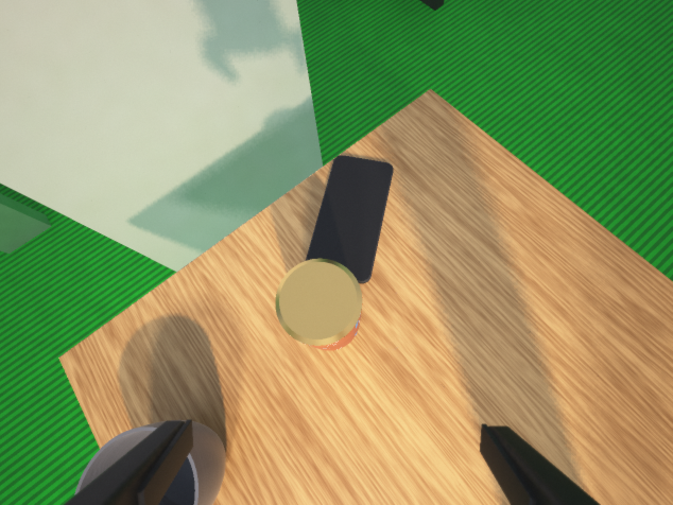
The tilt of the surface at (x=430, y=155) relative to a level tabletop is 0°.
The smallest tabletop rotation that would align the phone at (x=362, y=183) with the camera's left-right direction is 77°.
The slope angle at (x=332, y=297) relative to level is 0°.
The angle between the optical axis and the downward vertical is 19°.
